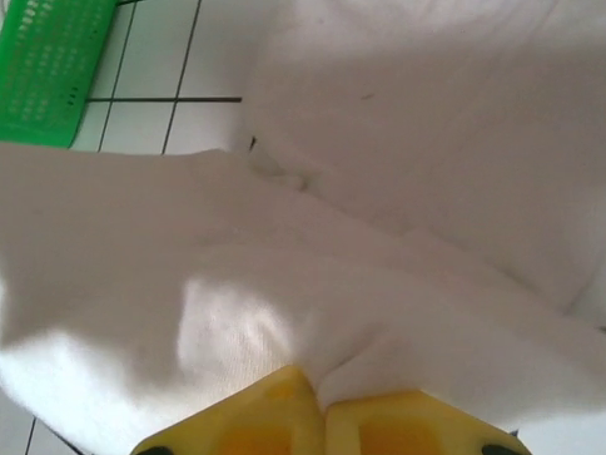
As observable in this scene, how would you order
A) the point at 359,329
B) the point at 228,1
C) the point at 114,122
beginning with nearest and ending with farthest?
1. the point at 359,329
2. the point at 228,1
3. the point at 114,122

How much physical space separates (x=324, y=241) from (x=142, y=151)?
0.768ft

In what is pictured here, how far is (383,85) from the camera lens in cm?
28.7

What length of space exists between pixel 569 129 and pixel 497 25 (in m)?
0.07

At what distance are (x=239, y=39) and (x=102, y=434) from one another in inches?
12.12

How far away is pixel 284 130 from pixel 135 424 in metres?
0.23

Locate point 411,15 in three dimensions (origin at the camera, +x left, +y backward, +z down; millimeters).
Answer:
(-63, -283, -124)

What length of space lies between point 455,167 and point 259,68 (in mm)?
169

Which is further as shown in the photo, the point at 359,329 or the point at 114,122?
the point at 114,122

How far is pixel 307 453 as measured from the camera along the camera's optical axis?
6.3cm

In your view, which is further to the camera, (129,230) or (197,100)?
(197,100)

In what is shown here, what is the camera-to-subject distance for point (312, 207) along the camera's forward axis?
281mm

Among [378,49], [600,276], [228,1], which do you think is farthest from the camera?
[228,1]

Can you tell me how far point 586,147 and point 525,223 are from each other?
0.142 ft

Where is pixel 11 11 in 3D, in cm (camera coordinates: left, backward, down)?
(23.2, -38.9, -17.2)

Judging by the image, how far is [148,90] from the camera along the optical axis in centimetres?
43.2

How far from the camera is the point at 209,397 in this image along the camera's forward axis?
0.374ft

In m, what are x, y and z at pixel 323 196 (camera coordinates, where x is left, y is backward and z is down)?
(-0.013, -0.298, -0.019)

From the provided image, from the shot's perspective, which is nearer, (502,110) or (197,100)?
(502,110)

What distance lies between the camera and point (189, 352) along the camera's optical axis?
0.391 ft

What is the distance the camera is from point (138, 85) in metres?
0.44

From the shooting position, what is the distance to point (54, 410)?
13.9cm

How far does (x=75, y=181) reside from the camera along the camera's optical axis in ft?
0.62
